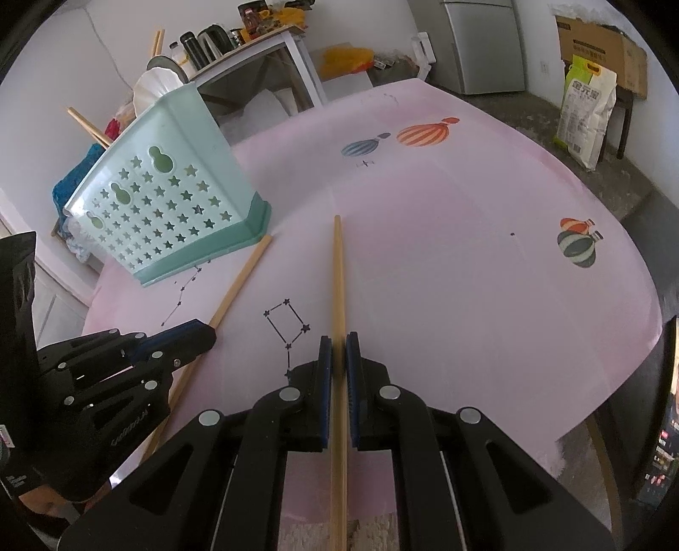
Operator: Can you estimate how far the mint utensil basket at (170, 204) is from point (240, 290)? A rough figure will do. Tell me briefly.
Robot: 10 cm or so.
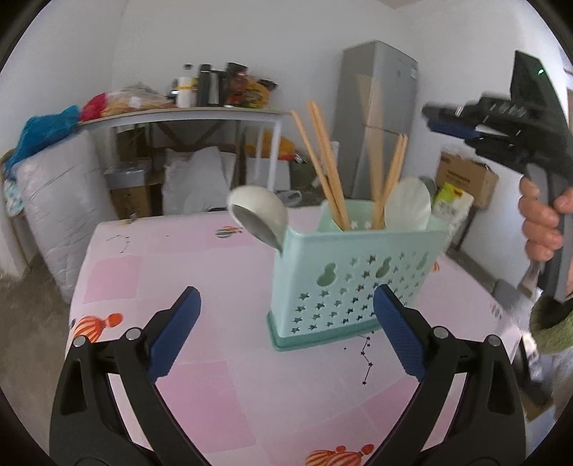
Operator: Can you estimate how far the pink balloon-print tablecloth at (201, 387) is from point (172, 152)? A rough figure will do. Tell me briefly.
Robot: 156 cm or so.
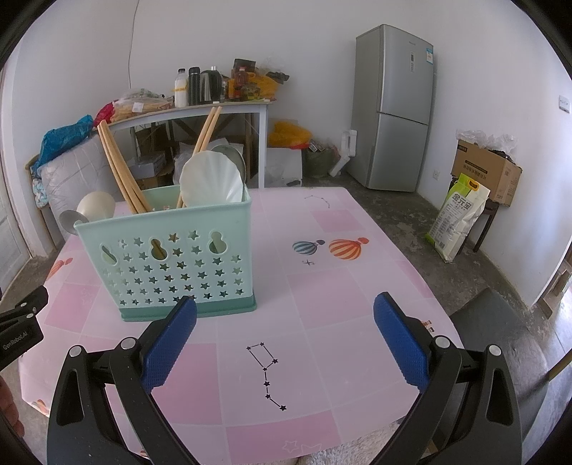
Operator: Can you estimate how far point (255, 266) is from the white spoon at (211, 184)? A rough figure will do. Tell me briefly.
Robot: 16 cm or so.
